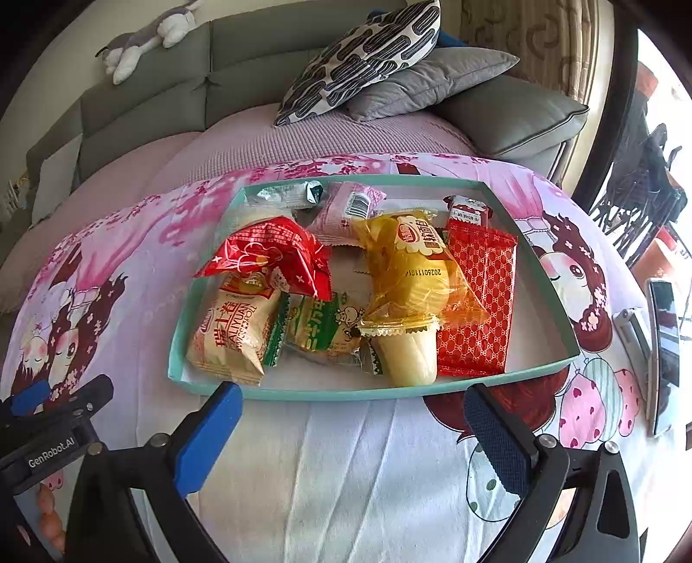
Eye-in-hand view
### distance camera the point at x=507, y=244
Approx. 18.1 cm

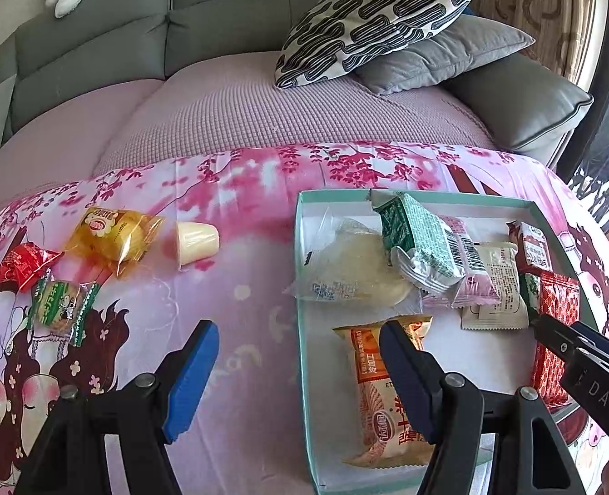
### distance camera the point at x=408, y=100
Approx. 42.0 cm

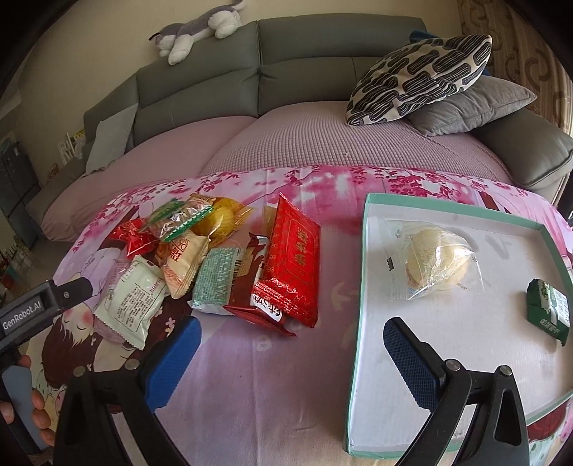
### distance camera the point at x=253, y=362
Approx. 15.1 cm

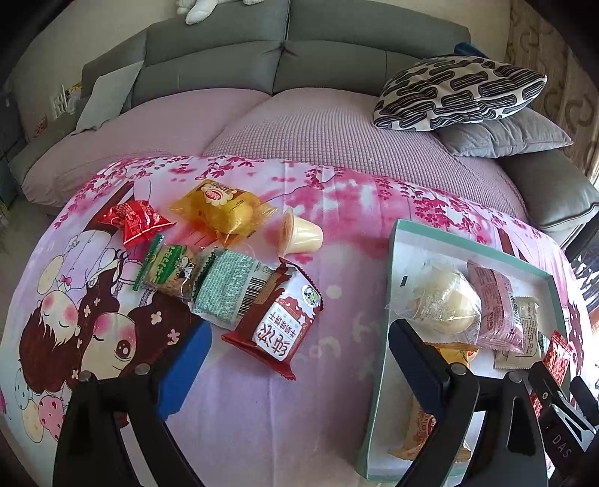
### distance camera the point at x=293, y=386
Approx. 15.2 cm

